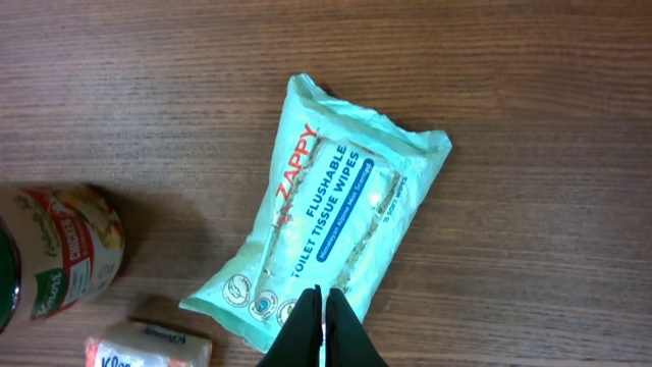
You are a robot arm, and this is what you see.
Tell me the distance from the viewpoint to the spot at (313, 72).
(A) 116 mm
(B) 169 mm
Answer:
B
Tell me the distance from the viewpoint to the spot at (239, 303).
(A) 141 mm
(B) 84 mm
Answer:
A
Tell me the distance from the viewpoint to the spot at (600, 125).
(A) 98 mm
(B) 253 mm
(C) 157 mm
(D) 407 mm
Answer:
C
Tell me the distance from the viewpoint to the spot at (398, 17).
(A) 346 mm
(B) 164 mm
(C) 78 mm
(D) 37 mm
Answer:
B
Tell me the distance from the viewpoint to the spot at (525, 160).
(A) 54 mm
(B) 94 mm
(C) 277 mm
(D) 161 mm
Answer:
D
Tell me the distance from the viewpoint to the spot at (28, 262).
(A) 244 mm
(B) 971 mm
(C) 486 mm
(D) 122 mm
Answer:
D
